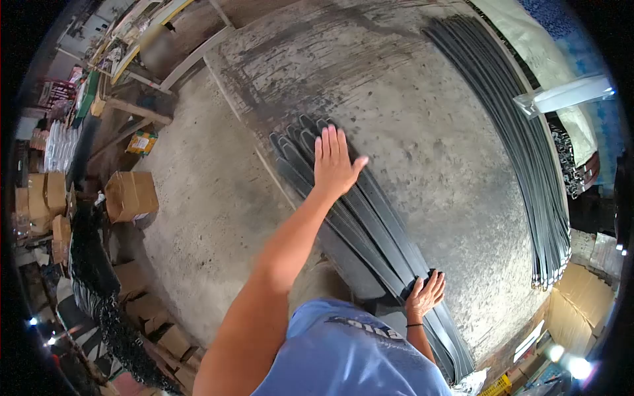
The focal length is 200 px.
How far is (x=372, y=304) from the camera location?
54.1 cm

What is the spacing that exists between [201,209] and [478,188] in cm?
164.9

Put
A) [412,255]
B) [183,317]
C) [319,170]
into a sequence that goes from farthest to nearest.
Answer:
[183,317] > [412,255] > [319,170]

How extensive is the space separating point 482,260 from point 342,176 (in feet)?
1.953

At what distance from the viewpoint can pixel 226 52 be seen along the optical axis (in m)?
0.475

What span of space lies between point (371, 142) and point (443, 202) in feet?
0.904

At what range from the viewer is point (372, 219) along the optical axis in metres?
0.501

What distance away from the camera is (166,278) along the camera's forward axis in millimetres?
1442

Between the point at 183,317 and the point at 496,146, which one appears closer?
the point at 496,146

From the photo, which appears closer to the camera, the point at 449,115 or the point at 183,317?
the point at 449,115

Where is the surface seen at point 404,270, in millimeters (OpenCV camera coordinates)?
(238, 192, 509)

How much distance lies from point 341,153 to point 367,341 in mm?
396

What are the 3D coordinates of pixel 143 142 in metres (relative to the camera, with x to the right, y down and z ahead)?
(-1.556, -0.528, 1.235)

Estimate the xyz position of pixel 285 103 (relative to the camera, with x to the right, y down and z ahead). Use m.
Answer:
(-0.092, -0.266, 0.500)

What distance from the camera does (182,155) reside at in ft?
4.408

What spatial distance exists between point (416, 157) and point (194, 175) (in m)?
1.480

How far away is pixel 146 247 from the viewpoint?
1.459 m

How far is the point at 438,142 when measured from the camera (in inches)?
19.71

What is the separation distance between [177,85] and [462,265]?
2.187 meters

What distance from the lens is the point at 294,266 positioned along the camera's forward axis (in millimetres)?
359

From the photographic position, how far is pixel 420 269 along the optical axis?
508 mm

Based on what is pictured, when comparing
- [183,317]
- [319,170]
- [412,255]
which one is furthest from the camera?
[183,317]

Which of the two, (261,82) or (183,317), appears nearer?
(261,82)
